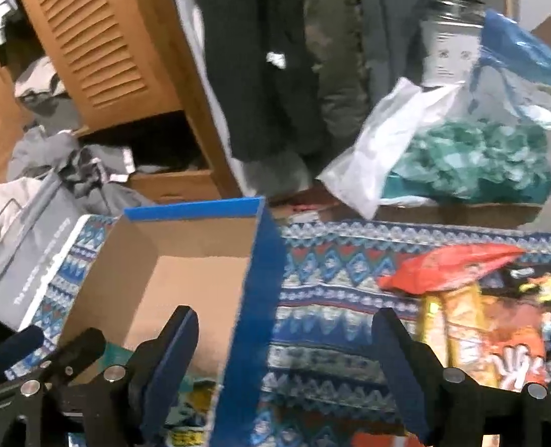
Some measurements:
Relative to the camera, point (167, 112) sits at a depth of 0.707 metres.
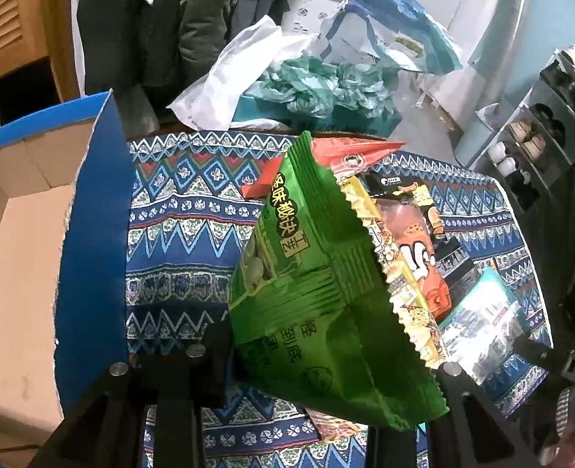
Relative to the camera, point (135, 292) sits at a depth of 0.193 metres.
